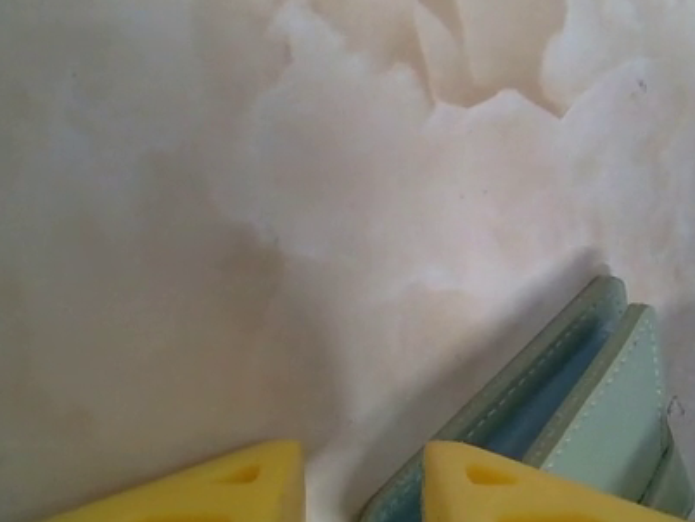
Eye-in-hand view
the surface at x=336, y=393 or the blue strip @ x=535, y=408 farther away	The blue strip @ x=535, y=408.
